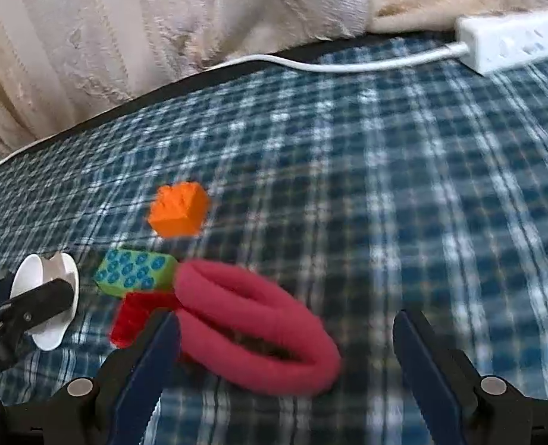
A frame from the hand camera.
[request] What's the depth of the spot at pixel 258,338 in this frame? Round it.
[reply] Roughly 0.15 meters from the viewpoint.
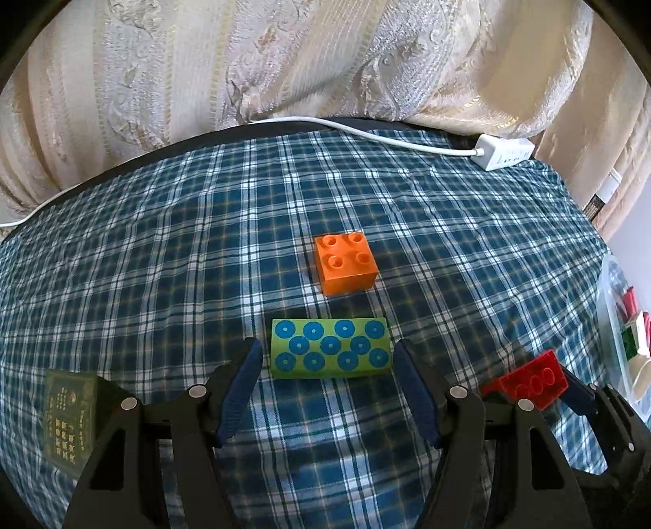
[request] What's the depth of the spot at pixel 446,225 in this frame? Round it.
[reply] Roughly 0.19 meters from the viewpoint.
